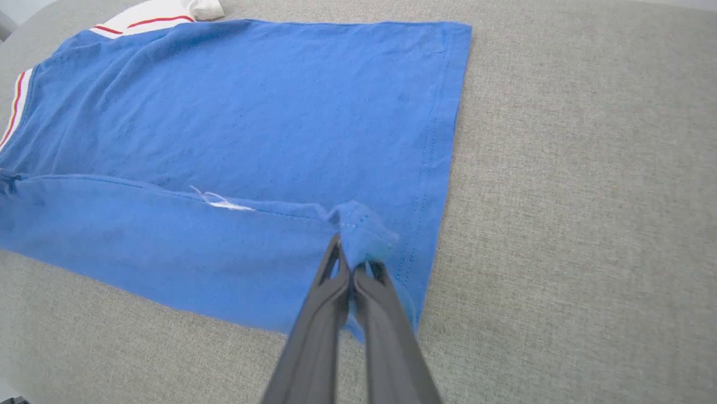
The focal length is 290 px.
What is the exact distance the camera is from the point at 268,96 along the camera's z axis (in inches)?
9.63

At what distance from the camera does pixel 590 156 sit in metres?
0.19

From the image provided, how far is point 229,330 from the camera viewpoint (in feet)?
0.60

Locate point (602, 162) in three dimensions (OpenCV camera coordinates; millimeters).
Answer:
(155, -25, 184)

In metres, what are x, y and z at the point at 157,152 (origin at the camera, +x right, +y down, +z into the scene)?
(-0.169, -0.041, 0.239)

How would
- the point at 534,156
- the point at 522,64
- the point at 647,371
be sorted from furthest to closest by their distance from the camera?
the point at 522,64 → the point at 534,156 → the point at 647,371

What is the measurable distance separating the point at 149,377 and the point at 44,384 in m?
0.10

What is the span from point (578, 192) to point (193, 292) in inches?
9.75

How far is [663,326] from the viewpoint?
0.483 feet

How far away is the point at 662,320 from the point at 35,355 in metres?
0.42

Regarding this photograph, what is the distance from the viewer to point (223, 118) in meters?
0.24

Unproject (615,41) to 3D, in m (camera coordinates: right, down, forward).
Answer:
(0.206, -0.129, 0.228)

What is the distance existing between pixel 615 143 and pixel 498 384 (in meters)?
0.17

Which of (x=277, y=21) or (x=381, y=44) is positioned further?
(x=277, y=21)

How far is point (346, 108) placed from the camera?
22.6 cm

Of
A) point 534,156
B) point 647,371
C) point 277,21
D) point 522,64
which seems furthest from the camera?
point 277,21

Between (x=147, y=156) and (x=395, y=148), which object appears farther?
(x=147, y=156)

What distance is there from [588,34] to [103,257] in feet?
1.34

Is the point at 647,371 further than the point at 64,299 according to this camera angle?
No

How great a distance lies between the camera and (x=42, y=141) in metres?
0.26

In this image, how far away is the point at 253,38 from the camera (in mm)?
286

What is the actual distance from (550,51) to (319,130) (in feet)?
0.63

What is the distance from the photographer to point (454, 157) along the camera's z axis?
19.8 cm
